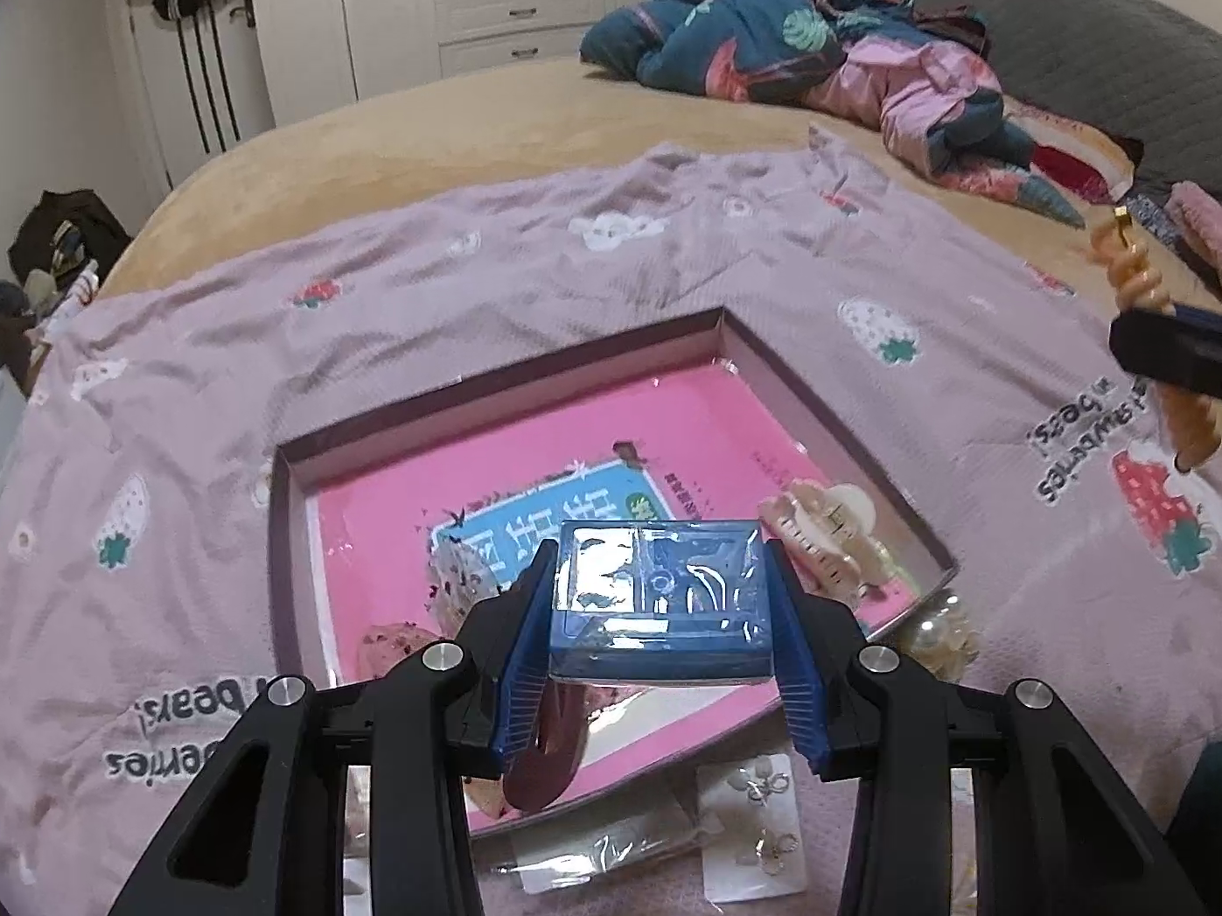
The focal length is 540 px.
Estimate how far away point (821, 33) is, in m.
0.797
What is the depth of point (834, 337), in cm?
37.1
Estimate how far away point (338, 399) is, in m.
0.316
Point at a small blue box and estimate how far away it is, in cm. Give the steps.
Position in the image: (651, 601)
Endpoints: (552, 604), (769, 602)
Apparent span = sqrt((769 - 552)^2 + (604 - 602)^2) = 217 px
Physical span ≈ 4.0 cm
Depth = focal length * physical span / apparent span = 540 * 4.0 / 217 = 10.0 cm
